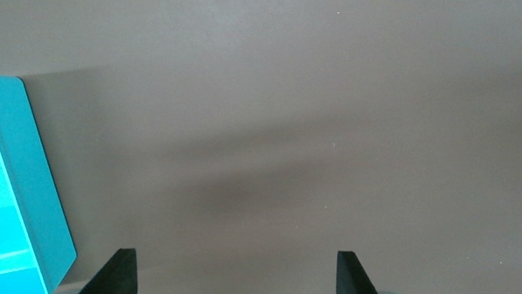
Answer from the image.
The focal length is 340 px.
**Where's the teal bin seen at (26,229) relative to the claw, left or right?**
left

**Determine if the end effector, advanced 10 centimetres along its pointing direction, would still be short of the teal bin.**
yes

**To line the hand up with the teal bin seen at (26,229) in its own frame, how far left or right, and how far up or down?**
29.0 centimetres to the left and 9.2 centimetres down

